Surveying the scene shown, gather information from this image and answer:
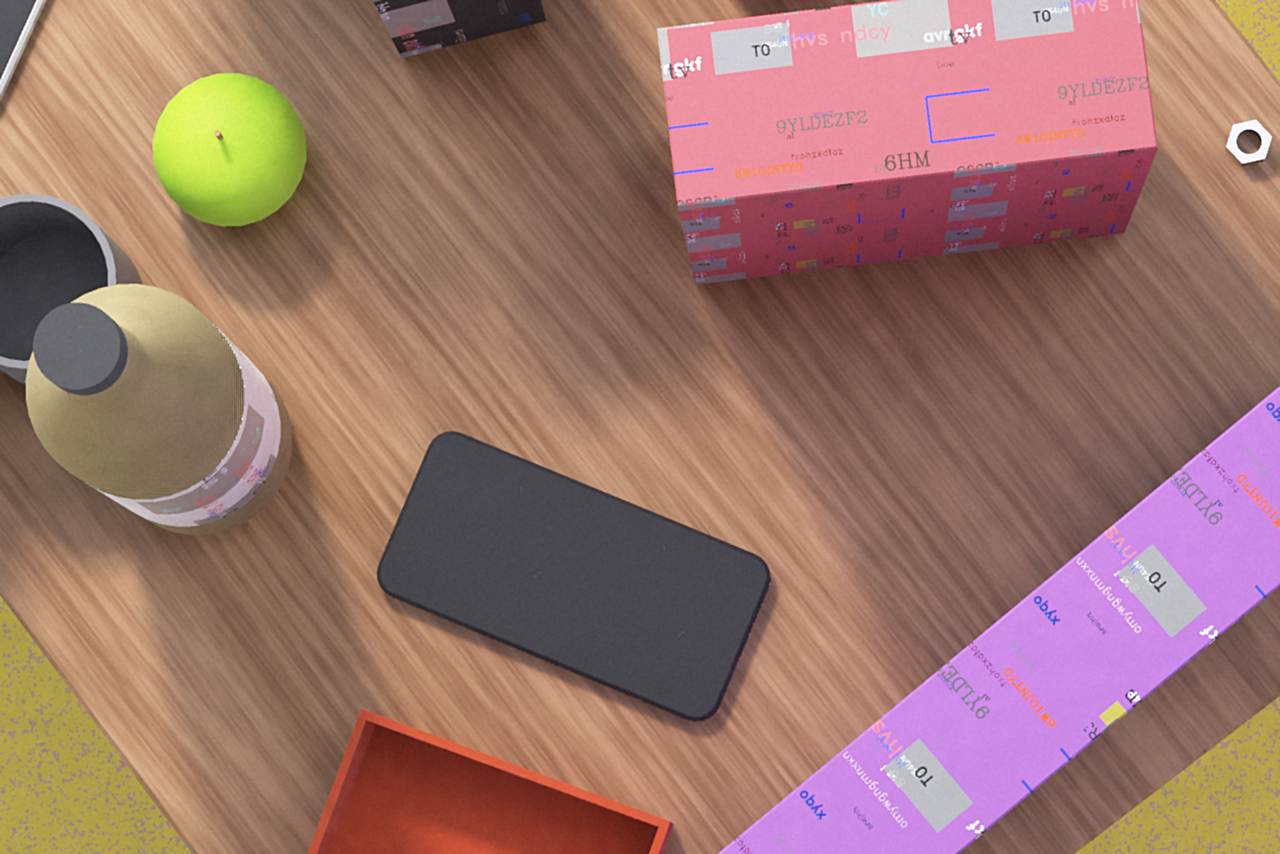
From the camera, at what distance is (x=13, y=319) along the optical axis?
186.8 cm

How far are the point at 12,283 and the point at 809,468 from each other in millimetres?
333

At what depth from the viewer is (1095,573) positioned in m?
1.643

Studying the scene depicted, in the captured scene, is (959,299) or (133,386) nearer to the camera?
(133,386)

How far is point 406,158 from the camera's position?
1.873 meters

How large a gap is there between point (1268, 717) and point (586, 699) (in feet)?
2.983

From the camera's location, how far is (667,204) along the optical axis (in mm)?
1866

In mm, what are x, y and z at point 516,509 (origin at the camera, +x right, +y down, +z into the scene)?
(-50, 33, 1846)

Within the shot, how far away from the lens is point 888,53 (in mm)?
1666

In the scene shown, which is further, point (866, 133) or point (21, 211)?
point (21, 211)

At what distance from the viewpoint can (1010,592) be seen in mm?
1842

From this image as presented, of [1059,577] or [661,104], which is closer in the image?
[1059,577]

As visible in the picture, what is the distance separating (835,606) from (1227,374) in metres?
0.183

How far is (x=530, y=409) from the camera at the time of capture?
6.099 ft

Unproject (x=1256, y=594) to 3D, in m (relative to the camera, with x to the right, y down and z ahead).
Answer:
(0.220, 0.060, 1.639)

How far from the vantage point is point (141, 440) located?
164.6 cm

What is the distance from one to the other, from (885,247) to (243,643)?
0.304 m

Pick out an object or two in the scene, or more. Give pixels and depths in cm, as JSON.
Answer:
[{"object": "box", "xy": [904, 131], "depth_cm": 166.2}, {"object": "bottle", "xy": [157, 409], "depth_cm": 163.8}]
